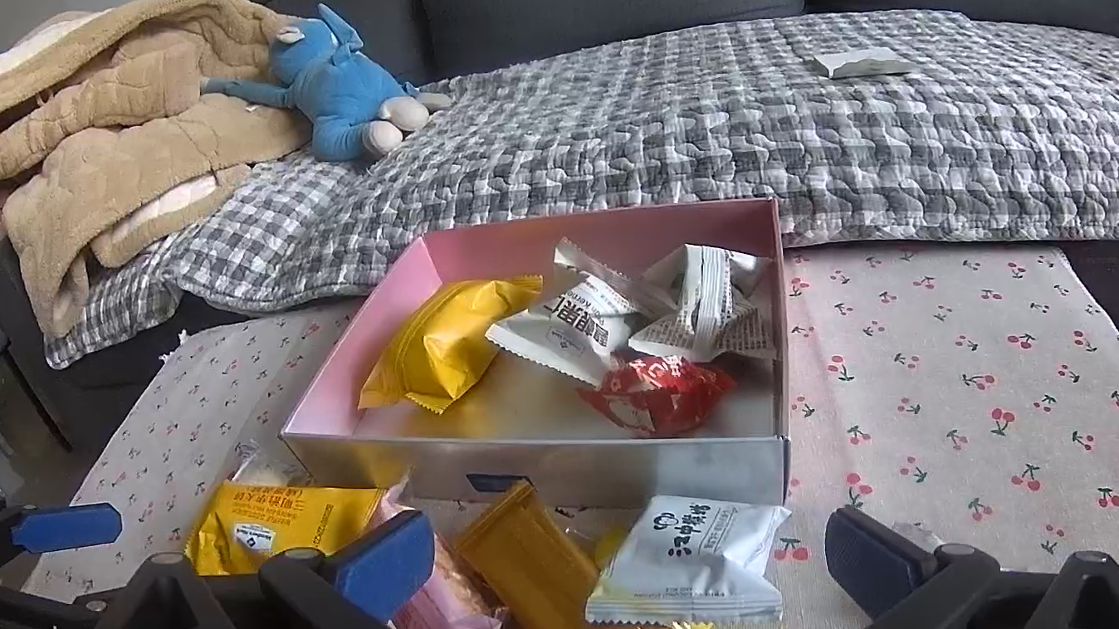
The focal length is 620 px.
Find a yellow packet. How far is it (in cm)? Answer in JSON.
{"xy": [437, 352], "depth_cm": 31.7}
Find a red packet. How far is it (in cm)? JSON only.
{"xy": [655, 397], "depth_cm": 26.4}
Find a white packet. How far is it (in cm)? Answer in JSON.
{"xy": [691, 562], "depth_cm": 19.5}
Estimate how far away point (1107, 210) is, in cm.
32.9
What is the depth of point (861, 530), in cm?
11.0
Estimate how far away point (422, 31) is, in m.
0.820
